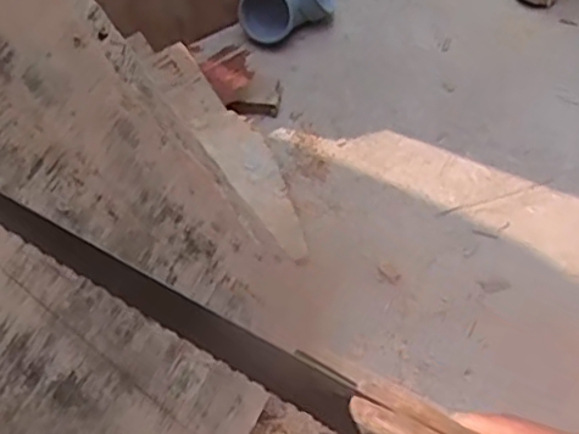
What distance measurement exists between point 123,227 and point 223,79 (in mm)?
365

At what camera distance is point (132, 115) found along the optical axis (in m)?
0.42

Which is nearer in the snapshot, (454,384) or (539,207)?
(454,384)

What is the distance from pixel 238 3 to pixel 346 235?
0.34 metres

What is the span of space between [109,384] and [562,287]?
1.410ft

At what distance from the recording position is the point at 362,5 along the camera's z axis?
91.0cm

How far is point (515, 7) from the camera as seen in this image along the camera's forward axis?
89.9cm

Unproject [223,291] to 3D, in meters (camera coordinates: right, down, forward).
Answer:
(-0.045, 0.051, 0.491)

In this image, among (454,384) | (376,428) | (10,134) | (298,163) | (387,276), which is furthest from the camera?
(298,163)

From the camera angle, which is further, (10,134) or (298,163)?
(298,163)

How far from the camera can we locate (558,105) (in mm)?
786

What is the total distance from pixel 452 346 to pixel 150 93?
1.168ft

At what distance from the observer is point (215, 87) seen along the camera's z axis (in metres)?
0.75

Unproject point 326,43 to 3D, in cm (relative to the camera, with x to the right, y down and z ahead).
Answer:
(4.5, -21.4, 87.9)

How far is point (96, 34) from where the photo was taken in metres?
0.41

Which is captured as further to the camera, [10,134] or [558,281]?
[558,281]

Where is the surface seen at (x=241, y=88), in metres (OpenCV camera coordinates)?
(-0.051, -0.138, 0.765)

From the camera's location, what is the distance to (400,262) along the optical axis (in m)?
0.68

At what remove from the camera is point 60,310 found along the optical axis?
401 millimetres

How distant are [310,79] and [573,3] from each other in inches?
14.11

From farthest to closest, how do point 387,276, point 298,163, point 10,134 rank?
point 298,163
point 387,276
point 10,134

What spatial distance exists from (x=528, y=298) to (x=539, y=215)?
0.10 m

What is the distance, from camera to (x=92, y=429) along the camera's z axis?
42.5 cm
